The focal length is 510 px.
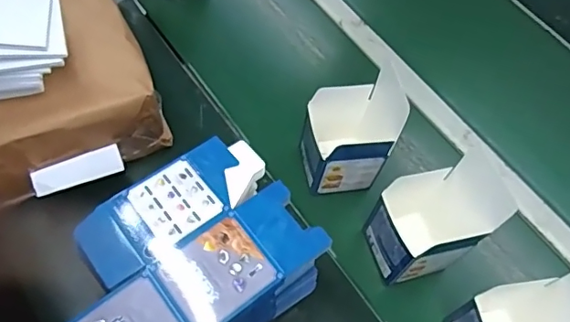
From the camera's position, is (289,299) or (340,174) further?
(340,174)

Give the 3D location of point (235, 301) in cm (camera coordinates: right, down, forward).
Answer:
(-4.2, 11.9, 43.6)

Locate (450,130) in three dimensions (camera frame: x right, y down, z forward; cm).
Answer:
(23.2, -4.3, 71.6)

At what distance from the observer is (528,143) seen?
2.479 feet

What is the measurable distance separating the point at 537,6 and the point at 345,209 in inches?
19.47

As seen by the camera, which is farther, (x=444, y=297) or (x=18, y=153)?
(x=444, y=297)

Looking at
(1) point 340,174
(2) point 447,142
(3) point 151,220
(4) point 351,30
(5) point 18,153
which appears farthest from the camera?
(4) point 351,30

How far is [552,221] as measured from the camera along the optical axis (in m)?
0.673

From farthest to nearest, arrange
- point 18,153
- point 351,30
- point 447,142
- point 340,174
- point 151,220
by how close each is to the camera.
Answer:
point 351,30, point 447,142, point 340,174, point 18,153, point 151,220

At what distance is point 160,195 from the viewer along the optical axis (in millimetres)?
483

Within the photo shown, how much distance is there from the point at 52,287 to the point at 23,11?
353 mm

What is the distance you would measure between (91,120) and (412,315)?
1.432ft

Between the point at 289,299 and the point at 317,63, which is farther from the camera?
the point at 317,63

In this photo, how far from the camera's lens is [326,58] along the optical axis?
774mm

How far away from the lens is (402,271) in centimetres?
57.7

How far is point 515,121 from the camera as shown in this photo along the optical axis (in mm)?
772

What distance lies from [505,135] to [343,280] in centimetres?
35.1

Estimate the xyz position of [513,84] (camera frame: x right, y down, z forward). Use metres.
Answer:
(0.354, -0.118, 0.793)

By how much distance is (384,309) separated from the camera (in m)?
0.620

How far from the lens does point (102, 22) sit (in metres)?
0.632

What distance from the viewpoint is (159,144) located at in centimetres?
65.8

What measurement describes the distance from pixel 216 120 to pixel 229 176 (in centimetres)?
22.2

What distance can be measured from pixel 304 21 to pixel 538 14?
386mm
